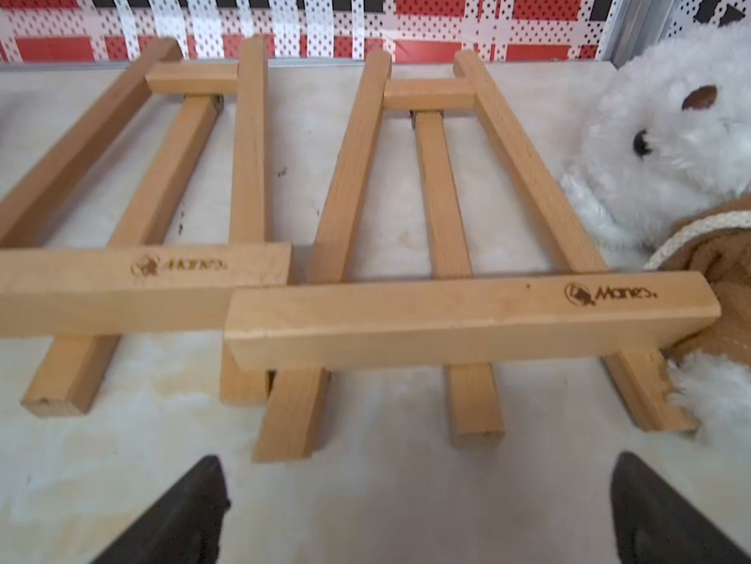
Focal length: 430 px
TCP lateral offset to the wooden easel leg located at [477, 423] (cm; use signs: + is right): 2.6
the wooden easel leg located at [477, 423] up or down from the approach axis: down
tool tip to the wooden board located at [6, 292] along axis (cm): 7.3
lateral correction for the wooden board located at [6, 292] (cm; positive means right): -15.6
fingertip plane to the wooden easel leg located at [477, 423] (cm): 6.2
